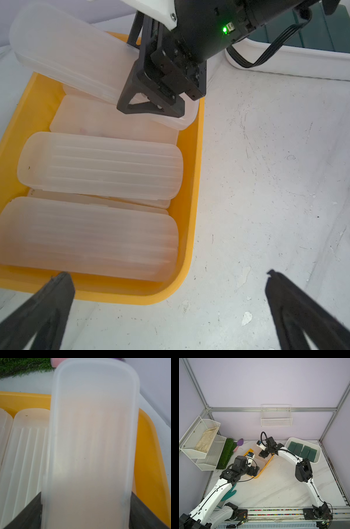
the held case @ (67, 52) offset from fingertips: 12.2 centimeters left; 10.2 centimeters up; 19.8 centimeters forward
